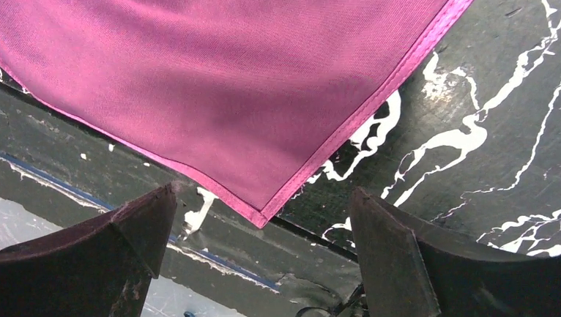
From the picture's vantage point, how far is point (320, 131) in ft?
0.541

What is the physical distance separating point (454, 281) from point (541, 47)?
0.114m

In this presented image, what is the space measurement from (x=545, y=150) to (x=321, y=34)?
0.379ft

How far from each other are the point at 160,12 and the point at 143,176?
0.372ft

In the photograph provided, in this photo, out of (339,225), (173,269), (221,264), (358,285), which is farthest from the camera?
(173,269)

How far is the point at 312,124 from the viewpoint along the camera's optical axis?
0.537 feet

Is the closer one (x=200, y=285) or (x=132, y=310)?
(x=132, y=310)

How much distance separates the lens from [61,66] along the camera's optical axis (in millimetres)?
182

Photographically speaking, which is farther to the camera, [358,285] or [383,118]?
[358,285]

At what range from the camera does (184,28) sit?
153mm

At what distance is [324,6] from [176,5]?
0.071m

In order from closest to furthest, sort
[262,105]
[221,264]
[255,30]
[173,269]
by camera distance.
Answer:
[255,30] → [262,105] → [221,264] → [173,269]

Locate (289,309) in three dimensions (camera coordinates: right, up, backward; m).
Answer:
(0.007, -0.124, -0.262)

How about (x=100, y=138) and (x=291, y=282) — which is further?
(x=291, y=282)

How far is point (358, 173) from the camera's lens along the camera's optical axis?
6.93 inches

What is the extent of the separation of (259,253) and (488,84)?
17.6 cm

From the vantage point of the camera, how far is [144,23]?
157mm

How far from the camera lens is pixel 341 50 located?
0.141 m

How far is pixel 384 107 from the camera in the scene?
152 mm

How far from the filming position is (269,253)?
0.760 feet

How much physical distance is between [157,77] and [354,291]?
0.197 meters

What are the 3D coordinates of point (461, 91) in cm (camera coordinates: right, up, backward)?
(8.0, 3.0, -14.0)

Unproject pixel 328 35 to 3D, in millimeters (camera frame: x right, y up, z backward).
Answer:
(21, 54, -139)
